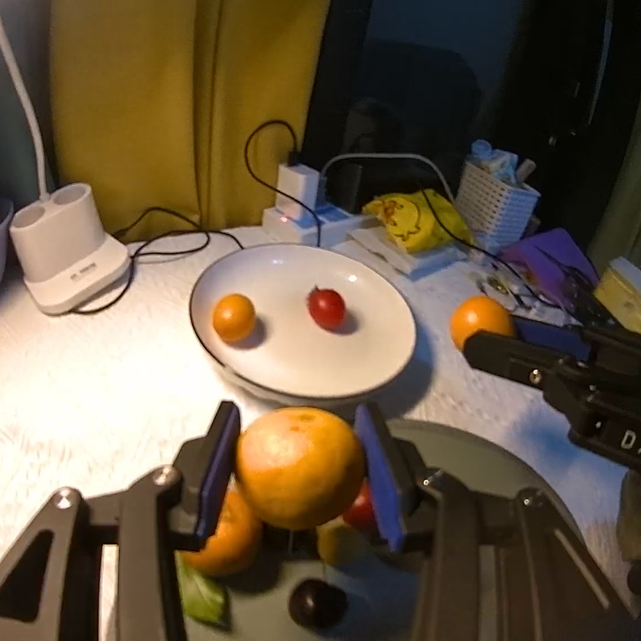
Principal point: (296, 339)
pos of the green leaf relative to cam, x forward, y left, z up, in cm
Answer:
(12.5, 4.6, -13.2)
